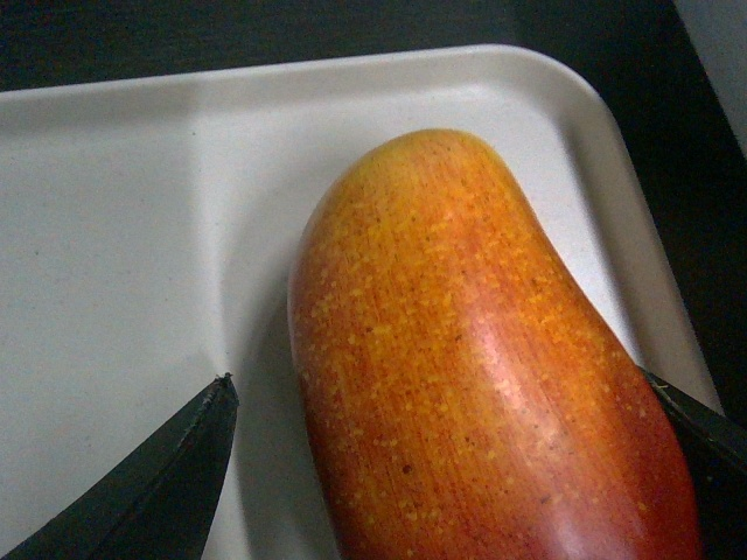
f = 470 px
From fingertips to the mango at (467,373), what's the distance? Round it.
The fingertips are 0.04 metres from the mango at (467,373).

